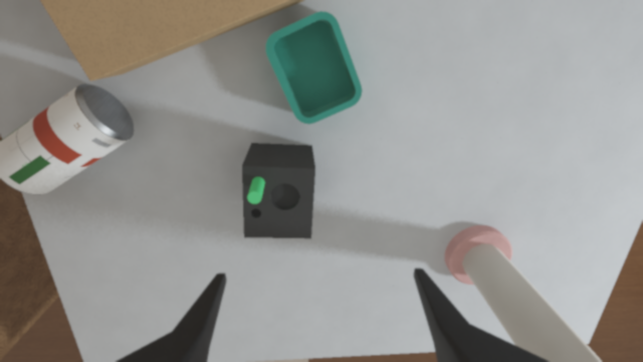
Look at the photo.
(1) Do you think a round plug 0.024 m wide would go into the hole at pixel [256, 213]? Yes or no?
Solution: no
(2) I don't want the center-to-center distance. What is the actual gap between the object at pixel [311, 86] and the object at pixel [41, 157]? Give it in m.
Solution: 0.167 m
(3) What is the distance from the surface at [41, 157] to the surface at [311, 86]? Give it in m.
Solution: 0.278 m
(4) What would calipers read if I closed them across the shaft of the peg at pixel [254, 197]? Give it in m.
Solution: 0.012 m
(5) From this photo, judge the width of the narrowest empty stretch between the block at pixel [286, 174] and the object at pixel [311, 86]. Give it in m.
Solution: 0.035 m
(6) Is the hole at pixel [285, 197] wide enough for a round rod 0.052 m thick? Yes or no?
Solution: no
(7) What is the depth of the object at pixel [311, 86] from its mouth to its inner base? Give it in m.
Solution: 0.031 m
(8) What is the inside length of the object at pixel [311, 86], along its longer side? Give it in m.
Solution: 0.083 m
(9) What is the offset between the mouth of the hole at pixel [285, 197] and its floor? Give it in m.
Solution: 0.007 m
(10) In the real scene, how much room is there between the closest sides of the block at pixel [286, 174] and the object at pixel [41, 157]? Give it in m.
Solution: 0.123 m
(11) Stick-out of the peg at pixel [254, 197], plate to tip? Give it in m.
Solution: 0.035 m
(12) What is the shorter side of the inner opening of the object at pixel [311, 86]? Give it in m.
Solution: 0.062 m
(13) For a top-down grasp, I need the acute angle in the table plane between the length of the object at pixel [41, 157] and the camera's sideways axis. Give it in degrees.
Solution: 31 degrees
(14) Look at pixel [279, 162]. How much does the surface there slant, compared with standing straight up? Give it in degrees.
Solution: 1 degree
